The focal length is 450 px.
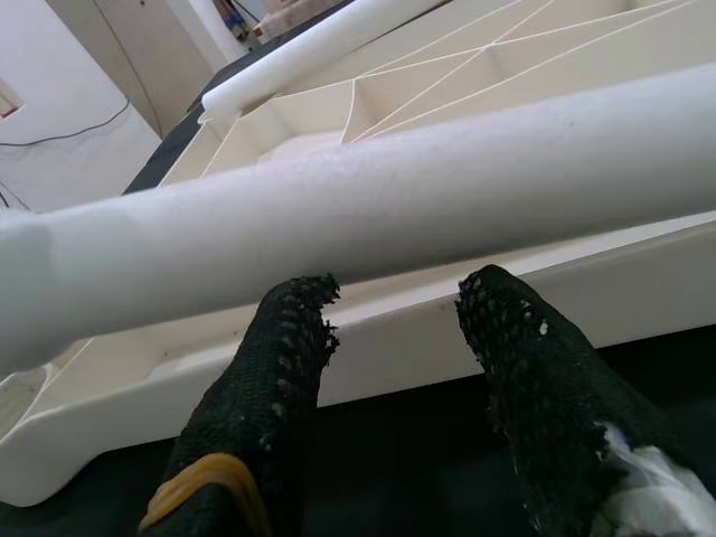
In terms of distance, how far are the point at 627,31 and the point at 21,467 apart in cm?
27.3

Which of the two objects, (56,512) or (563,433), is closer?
(563,433)

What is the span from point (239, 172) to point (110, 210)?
0.032 metres

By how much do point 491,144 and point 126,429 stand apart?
167mm

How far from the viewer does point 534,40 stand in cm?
18.5

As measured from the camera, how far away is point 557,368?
0.210ft

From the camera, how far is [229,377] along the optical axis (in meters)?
0.067

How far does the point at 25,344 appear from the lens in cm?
10.7

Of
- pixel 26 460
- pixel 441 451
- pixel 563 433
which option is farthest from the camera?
pixel 26 460

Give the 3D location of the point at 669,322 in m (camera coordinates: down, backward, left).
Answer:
(0.015, -0.112, -0.078)

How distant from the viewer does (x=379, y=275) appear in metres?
0.103

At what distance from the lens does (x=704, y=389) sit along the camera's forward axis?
10.4 cm

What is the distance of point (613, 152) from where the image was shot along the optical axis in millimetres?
84

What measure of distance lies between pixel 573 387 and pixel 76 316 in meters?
0.106

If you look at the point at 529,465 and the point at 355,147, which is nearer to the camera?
the point at 529,465

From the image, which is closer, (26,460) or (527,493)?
(527,493)

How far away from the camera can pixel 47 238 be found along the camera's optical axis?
104 millimetres

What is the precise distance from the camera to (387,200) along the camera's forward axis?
0.303ft

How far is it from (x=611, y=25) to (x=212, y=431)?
7.27 inches

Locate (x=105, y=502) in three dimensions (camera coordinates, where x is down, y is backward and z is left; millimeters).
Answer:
(96, -178, 100)

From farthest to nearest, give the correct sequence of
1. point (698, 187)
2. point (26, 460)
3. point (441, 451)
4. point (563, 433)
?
point (26, 460), point (441, 451), point (698, 187), point (563, 433)

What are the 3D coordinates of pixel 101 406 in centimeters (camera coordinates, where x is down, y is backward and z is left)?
(5.3, -16.4, 9.3)
